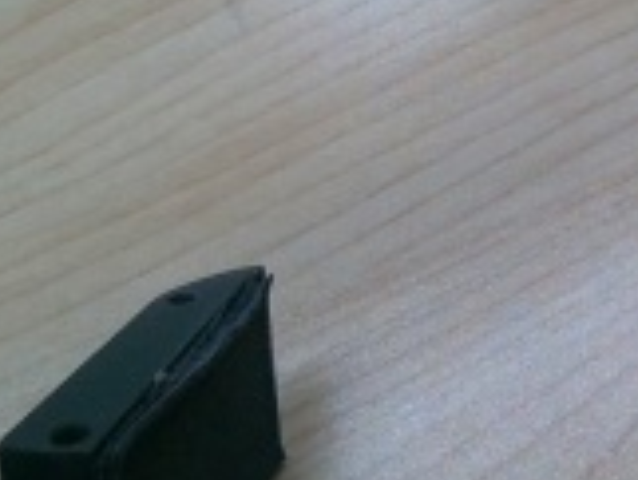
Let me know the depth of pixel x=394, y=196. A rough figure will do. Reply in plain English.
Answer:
Around 121 mm.
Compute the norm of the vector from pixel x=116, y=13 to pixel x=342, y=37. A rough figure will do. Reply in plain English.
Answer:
That's roughly 37 mm.
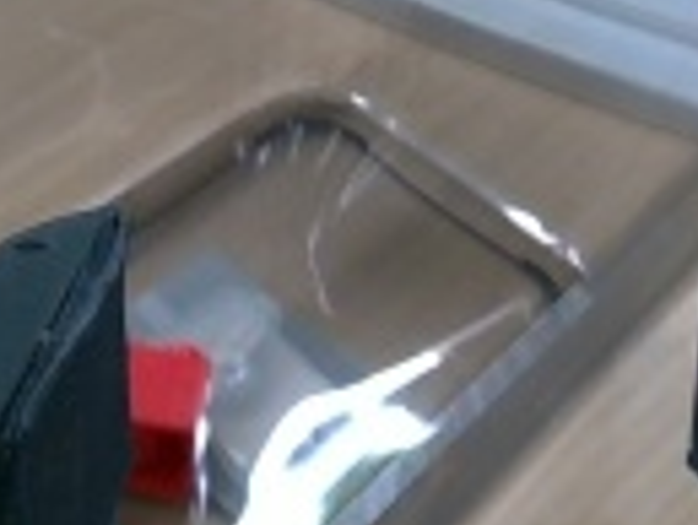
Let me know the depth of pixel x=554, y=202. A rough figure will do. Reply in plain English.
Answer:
Around 346 mm.
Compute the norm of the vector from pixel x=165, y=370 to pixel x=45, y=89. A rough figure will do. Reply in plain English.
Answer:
That's roughly 86 mm.
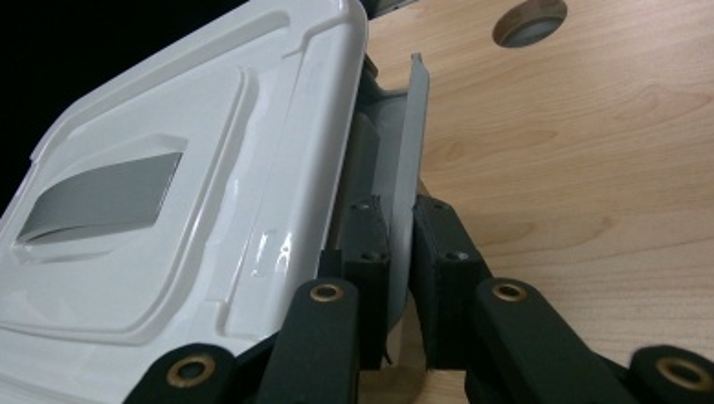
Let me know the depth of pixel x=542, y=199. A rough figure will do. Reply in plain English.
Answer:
Around 204 mm.
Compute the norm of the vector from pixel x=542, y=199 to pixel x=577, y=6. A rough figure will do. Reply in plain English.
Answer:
That's roughly 149 mm.
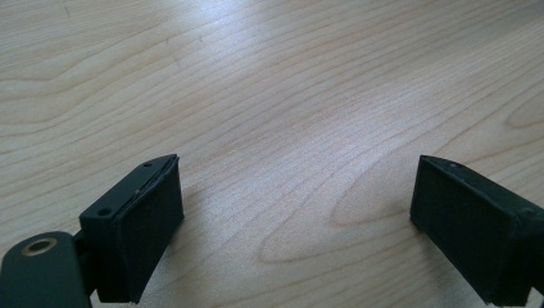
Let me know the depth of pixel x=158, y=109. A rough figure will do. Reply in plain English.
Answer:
Around 122 mm.
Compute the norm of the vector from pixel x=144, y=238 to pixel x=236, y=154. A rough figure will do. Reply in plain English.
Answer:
That's roughly 53 mm.
